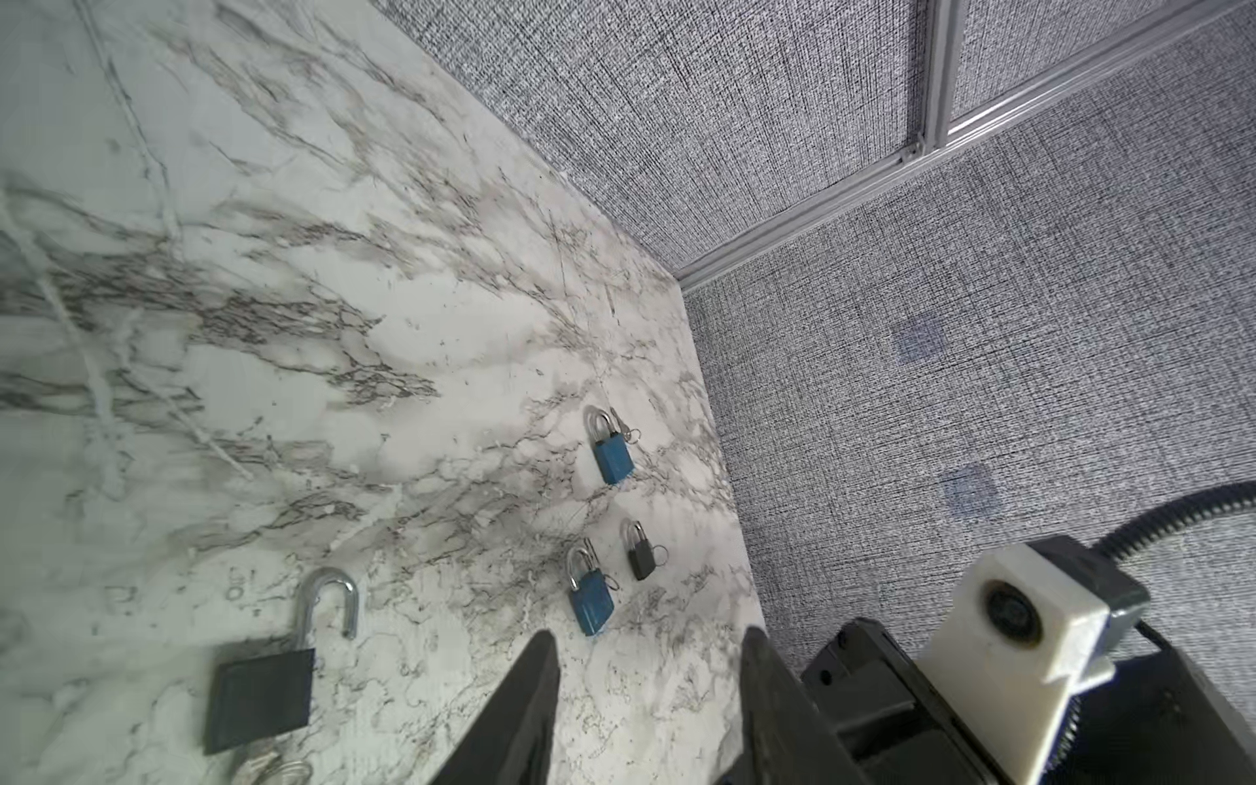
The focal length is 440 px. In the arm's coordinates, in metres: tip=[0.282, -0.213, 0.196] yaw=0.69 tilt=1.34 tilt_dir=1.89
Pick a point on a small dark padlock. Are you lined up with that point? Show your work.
Small dark padlock: pixel (643, 551)
Spot straight below the gripper: (248, 715)
Offset right in the image ≈ 0.281 m
Offset up in the image ≈ 0.148 m
Image right, in the arm's axes = (cos(yaw), sin(yaw)) = (cos(0.69), sin(0.69)) = (0.771, 0.637)
Image up, in the arm's axes = (-sin(yaw), cos(yaw)) = (-0.637, 0.771)
Move = offset right * image right + offset up * image up = 0.281 * (0.771, 0.637) + 0.148 * (-0.637, 0.771) = (0.122, 0.293) m
Target = tip + move = (0.282, -0.213) + (0.122, 0.293) = (0.404, 0.080) m
Length of the move = sqrt(0.122^2 + 0.293^2) = 0.317 m
Lined up (within 0.02 m)? 0.317 >= 0.02, so no
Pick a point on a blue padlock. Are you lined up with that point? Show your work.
Blue padlock: pixel (591, 595)
Spot straight below the gripper: (248, 715)
Offset right in the image ≈ 0.198 m
Offset up in the image ≈ 0.087 m
Image right, in the arm's axes = (cos(yaw), sin(yaw)) = (cos(0.69), sin(0.69)) = (0.771, 0.637)
Image up, in the arm's axes = (-sin(yaw), cos(yaw)) = (-0.637, 0.771)
Move = offset right * image right + offset up * image up = 0.198 * (0.771, 0.637) + 0.087 * (-0.637, 0.771) = (0.097, 0.193) m
Target = tip + move = (0.282, -0.213) + (0.097, 0.193) = (0.379, -0.020) m
Length of the move = sqrt(0.097^2 + 0.193^2) = 0.216 m
Lined up (within 0.02 m)? 0.216 >= 0.02, so no
